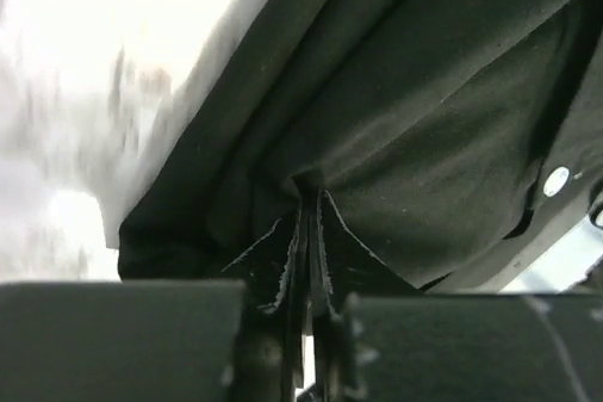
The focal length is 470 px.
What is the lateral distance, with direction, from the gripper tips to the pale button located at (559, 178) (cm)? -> right by 15.3
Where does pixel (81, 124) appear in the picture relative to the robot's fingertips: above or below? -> Above.
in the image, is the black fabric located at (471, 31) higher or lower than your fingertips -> Higher.
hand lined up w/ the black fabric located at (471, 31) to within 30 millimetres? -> No.
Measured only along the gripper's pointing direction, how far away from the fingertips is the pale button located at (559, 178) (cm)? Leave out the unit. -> 8.3
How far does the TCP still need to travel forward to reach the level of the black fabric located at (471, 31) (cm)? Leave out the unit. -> 1.2
